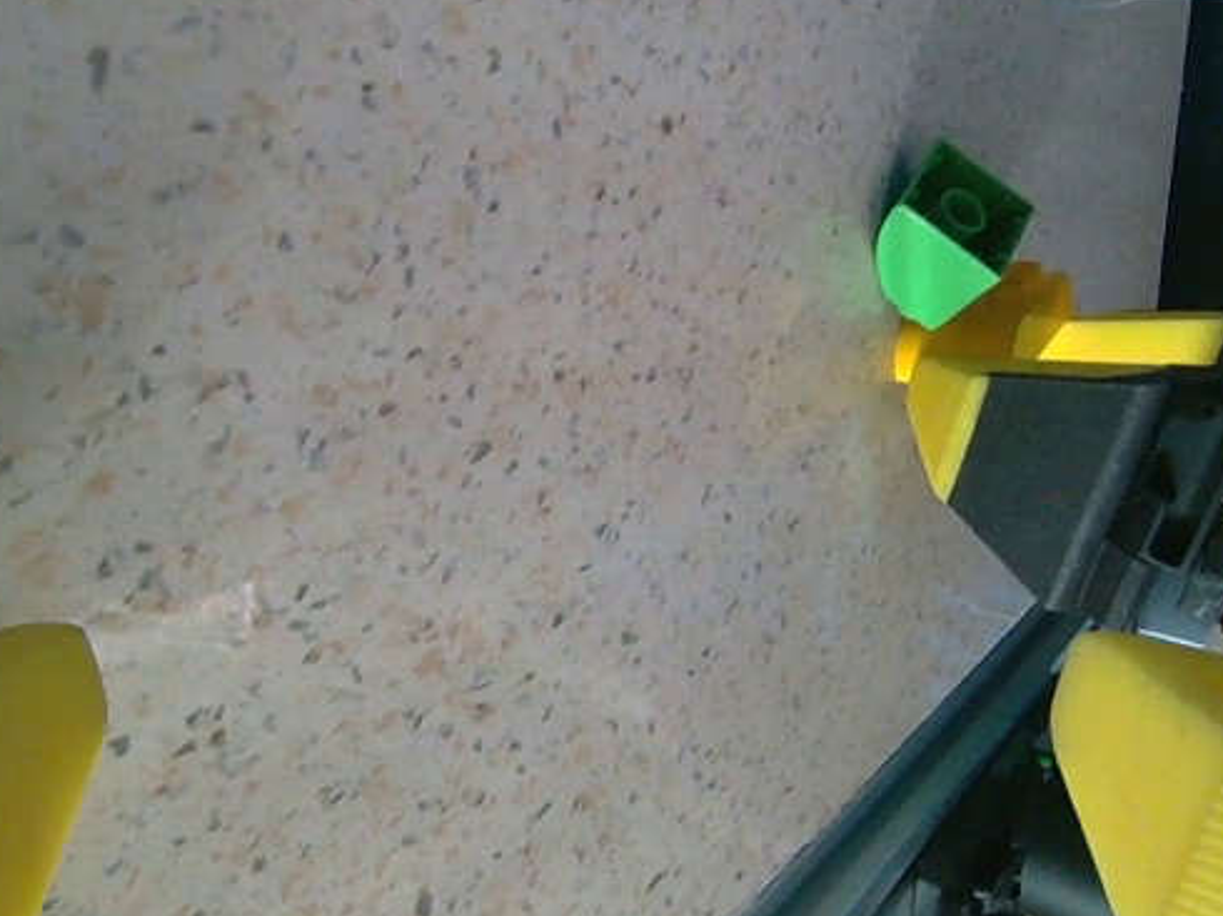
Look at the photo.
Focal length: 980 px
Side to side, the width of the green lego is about 30 mm.
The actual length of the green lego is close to 43 mm.
